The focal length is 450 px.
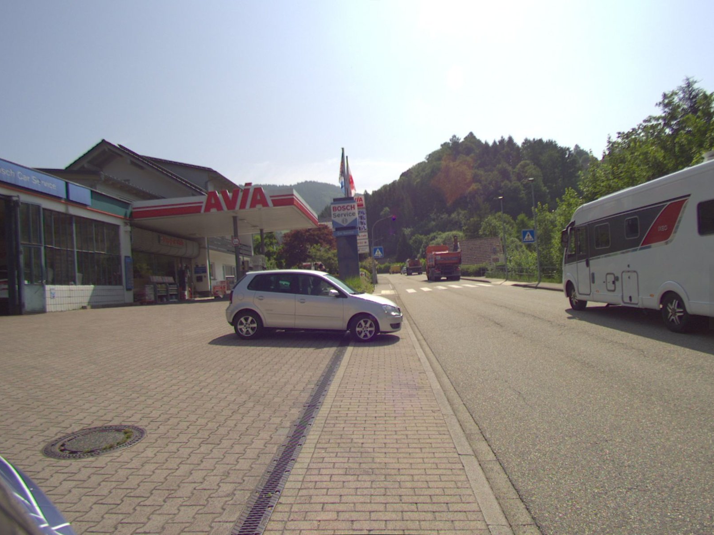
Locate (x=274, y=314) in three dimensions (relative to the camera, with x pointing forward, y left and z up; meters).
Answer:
(9.35, 1.71, -0.95)

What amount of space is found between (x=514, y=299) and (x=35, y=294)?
55.0 feet

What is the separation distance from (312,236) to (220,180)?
22745 mm

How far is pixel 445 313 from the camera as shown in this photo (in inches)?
574

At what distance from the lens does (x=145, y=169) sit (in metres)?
28.5

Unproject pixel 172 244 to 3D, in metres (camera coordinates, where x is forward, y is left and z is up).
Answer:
(25.57, 10.39, 1.27)

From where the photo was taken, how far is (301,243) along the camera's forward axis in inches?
2146

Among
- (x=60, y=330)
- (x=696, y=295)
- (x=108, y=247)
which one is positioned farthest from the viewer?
(x=108, y=247)

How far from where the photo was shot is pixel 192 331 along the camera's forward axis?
35.5 feet

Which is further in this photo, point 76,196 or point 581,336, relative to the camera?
point 76,196

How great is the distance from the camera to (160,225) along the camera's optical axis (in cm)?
2329

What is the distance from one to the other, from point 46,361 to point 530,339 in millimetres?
8229

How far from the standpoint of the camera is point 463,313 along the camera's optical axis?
1395 centimetres

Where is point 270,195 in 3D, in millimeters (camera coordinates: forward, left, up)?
(21354, 4079, 3343)

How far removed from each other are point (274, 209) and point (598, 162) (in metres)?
15.9

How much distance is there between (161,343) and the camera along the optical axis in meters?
9.15

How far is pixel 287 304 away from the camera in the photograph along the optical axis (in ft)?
30.5

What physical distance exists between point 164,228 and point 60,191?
7345mm

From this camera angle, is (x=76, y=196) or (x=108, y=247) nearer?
(x=76, y=196)

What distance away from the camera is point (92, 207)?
1903cm

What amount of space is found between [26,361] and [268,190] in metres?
15.4

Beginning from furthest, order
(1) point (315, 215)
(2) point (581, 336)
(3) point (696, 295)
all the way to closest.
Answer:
1. (1) point (315, 215)
2. (2) point (581, 336)
3. (3) point (696, 295)
